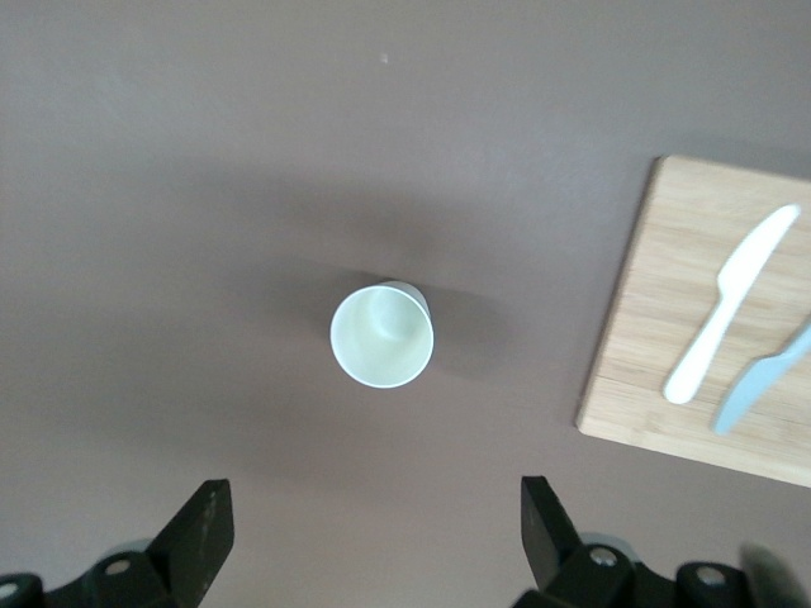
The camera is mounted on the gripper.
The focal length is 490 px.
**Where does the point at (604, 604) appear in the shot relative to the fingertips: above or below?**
below

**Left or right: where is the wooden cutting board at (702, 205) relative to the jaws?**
right

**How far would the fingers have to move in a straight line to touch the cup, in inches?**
10.5

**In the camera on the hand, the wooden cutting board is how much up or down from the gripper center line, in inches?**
up by 4.4

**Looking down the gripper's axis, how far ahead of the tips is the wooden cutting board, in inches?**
8.5

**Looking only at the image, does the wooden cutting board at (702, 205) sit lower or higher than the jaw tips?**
higher

